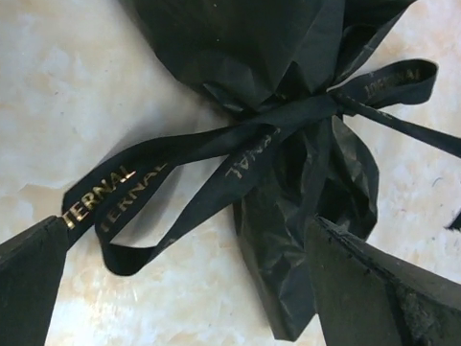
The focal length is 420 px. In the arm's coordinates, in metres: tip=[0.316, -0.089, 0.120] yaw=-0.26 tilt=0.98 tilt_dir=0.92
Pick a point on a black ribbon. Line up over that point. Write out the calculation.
Black ribbon: pixel (104, 199)
Spot straight below the gripper: (102, 208)
Gap right in the picture ≈ 0.002 m
Gap up in the picture ≈ 0.004 m
Picture right, in the arm's axes = (cos(yaw), sin(yaw)) = (cos(-0.26), sin(-0.26)) = (0.966, -0.257)
Picture up, in the arm's axes = (-sin(yaw), cos(yaw)) = (0.257, 0.966)
Move = gap right · picture right + gap up · picture up = 0.002 · (0.966, -0.257) + 0.004 · (0.257, 0.966) = (0.003, 0.003) m
Goal = tip + move = (0.316, -0.089) + (0.003, 0.003) = (0.319, -0.086) m
Distance to move = √(0.003² + 0.003²) = 0.004 m
Lined up before moving (within 0.02 m)? 0.004 < 0.02, so yes
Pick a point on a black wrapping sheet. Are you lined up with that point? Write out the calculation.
Black wrapping sheet: pixel (263, 17)
Spot straight below the gripper: (102, 208)
Gap right in the picture ≈ 0.046 m
Gap up in the picture ≈ 0.088 m
Picture right, in the arm's axes = (cos(yaw), sin(yaw)) = (cos(-0.26), sin(-0.26)) = (0.966, -0.257)
Picture up, in the arm's axes = (-sin(yaw), cos(yaw)) = (0.257, 0.966)
Move = gap right · picture right + gap up · picture up = 0.046 · (0.966, -0.257) + 0.088 · (0.257, 0.966) = (0.067, 0.073) m
Goal = tip + move = (0.316, -0.089) + (0.067, 0.073) = (0.383, -0.016) m
Distance to move = √(0.067² + 0.073²) = 0.099 m
Lined up (within 0.02 m)? 0.099 ≥ 0.02, so no
